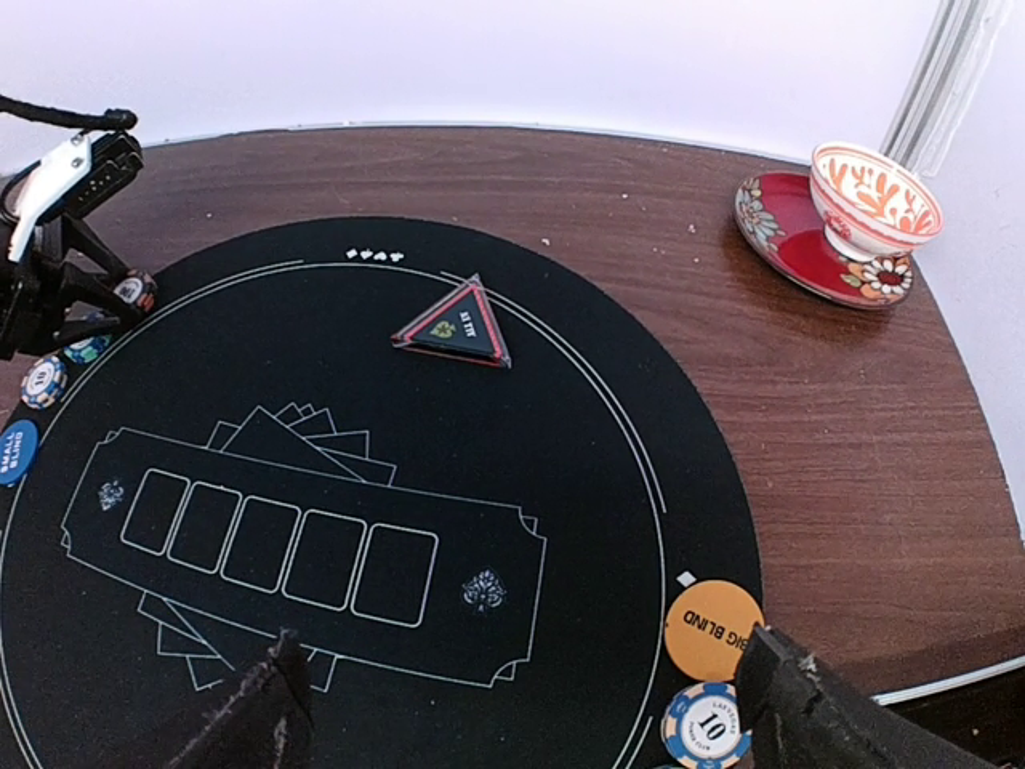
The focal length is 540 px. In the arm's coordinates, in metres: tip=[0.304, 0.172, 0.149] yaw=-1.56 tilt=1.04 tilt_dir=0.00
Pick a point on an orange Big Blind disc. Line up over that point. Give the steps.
Orange Big Blind disc: pixel (710, 624)
Going straight down, the gripper lands at: (524, 700)
Error right in the image: about 0.084 m
Error up in the image: about 0.030 m
Image right, in the arm's axes = (cos(yaw), sin(yaw)) = (cos(-1.56), sin(-1.56)) = (0.011, -1.000)
Image up, in the arm's axes = (-sin(yaw), cos(yaw)) = (1.000, 0.011)
Move = error right * image right + error up * image up = 0.084 * (0.011, -1.000) + 0.030 * (1.000, 0.011) = (0.031, -0.084) m
New position = tip + move = (0.304, 0.172) + (0.031, -0.084) = (0.335, 0.088) m
Length of the move = sqrt(0.031^2 + (-0.084)^2) = 0.090 m
Lined up to begin with (within 0.02 m)? 0.090 >= 0.02, so no
